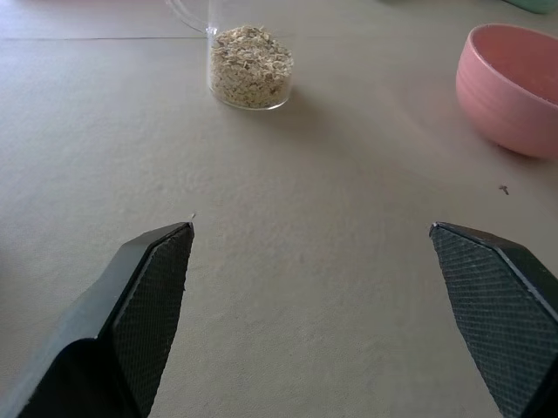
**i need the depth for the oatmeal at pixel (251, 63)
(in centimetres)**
23.0 centimetres

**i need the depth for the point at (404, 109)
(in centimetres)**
28.2 centimetres

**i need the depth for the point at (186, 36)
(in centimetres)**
28.5 centimetres

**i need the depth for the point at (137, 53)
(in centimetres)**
26.0 centimetres

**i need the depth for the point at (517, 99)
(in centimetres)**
22.1 centimetres

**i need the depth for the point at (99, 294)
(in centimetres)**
6.3 centimetres

